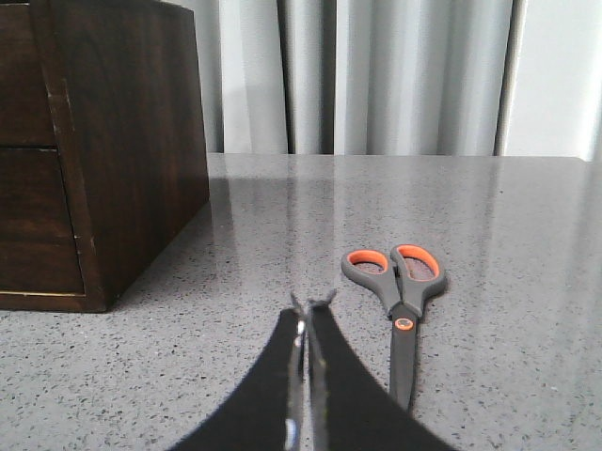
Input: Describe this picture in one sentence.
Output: A pair of grey and orange scissors lies on a speckled grey surface near a dark wooden box or cabinet, with the tip of a gripper at the bottom and pale vertical folds or panels behind.
Input: which one closer to camera, the scissors @ (403,299) or the point at (584,375)?
Output: The point at (584,375).
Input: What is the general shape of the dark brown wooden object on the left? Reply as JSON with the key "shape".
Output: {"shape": "boxy"}
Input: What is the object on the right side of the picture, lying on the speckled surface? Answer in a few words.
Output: A pair of scissors
